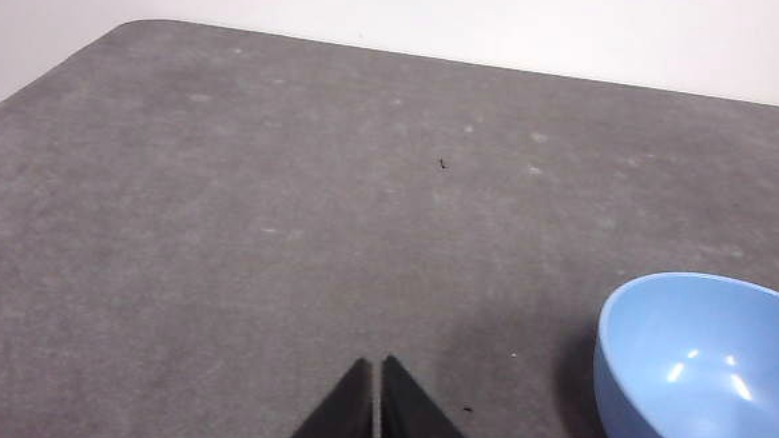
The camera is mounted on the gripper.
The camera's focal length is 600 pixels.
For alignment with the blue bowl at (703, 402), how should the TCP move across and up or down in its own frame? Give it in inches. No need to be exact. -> right: 6; down: 4
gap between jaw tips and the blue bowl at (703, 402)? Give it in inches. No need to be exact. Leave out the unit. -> 9
